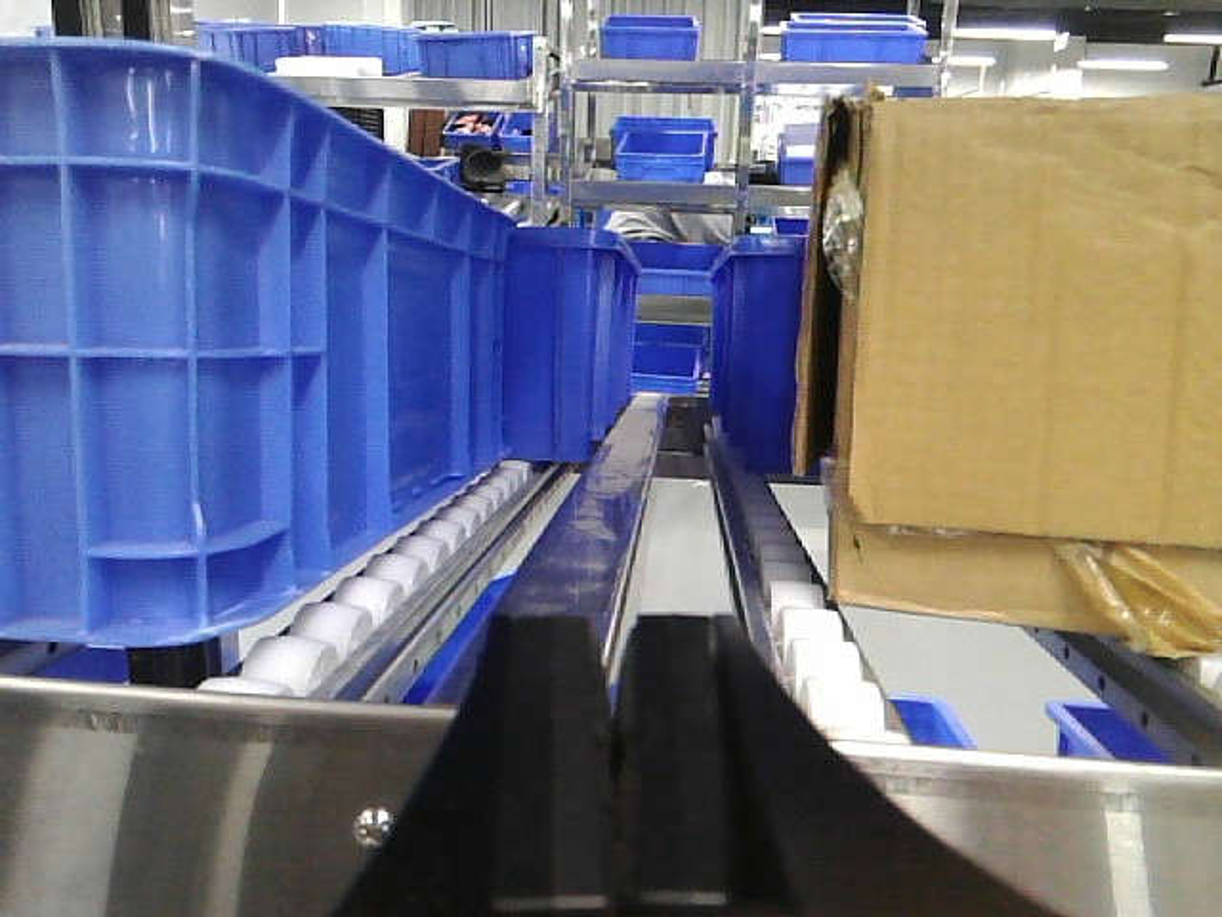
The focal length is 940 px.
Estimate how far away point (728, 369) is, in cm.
69.6
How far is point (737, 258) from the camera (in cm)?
67.4
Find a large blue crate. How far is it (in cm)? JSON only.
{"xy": [231, 325], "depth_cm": 28.0}
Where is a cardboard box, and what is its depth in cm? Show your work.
Pixel: (1032, 325)
Edges: (1009, 98), (1009, 623)
Size in the image = 623 - 98 = 525 px
Real size ≈ 19.3 cm
Distance = focal length * real size / size in the image = 940 * 19.3 / 525 = 34.6 cm
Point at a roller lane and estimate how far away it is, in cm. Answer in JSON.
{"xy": [384, 583], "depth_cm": 39.3}
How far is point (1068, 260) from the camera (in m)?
0.334
